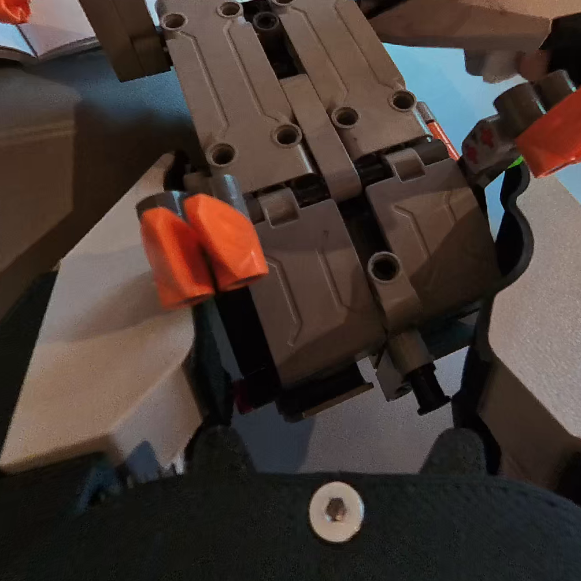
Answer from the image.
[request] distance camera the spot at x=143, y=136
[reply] Looks like 155 mm.
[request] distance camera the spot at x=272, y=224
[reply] Looks like 104 mm.
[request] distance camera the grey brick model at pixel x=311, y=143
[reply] Looks like 108 mm.
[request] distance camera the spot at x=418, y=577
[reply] Looks like 52 mm.
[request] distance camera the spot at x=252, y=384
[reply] Looks like 107 mm.
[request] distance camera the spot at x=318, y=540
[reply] Looks like 56 mm.
